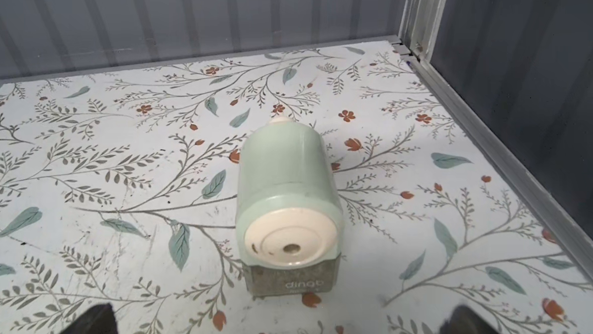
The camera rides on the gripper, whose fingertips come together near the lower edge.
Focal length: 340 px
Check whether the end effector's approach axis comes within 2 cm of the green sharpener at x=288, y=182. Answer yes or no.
Yes.
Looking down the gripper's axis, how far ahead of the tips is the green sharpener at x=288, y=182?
74 mm along the approach axis.
